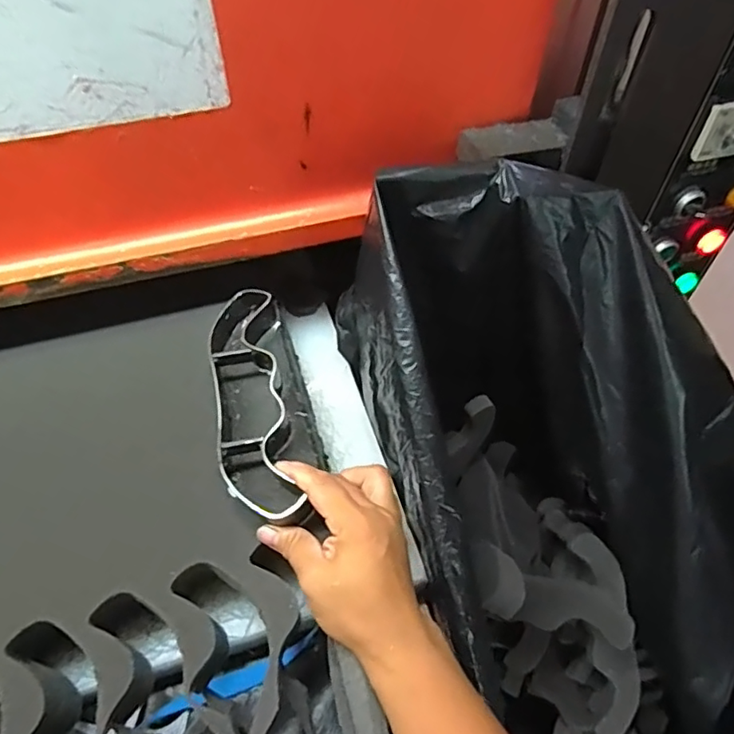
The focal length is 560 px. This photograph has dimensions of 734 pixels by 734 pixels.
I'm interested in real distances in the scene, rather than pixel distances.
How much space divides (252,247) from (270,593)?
0.286 m

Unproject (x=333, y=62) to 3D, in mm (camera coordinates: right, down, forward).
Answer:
(-25, -227, 416)

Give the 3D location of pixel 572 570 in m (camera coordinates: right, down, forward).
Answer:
(0.233, 0.230, 0.634)

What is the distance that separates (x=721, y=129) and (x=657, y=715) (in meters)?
0.740

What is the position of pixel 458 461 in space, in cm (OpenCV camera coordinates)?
(10.2, 10.6, 62.5)

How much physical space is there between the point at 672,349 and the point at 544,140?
207 millimetres

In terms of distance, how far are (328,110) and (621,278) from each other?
0.884 feet

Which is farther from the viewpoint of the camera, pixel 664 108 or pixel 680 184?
pixel 680 184

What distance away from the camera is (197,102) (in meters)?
0.408

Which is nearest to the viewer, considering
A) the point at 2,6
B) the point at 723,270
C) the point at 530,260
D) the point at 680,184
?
the point at 2,6

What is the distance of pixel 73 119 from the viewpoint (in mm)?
390

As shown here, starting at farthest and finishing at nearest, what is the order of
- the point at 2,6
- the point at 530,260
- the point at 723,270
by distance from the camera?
the point at 723,270, the point at 530,260, the point at 2,6

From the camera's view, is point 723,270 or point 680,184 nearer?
point 680,184

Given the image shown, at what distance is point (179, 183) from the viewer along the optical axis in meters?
0.459

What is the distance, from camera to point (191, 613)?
36.5 centimetres

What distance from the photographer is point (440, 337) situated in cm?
56.4

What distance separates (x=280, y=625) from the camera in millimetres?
365

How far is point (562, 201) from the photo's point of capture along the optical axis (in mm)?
420

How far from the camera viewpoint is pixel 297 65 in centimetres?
41.0

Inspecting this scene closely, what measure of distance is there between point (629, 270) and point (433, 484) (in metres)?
0.233

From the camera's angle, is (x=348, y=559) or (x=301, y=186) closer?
(x=348, y=559)

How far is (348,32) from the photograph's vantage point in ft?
1.328

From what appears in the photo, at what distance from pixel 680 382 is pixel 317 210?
1.130 ft
